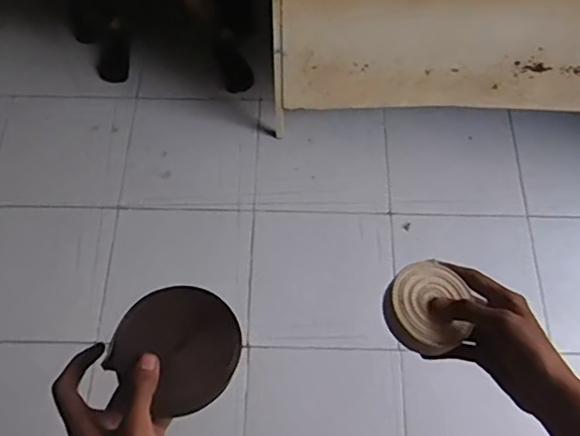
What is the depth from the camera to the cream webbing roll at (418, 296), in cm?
52.5
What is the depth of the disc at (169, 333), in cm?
46.4
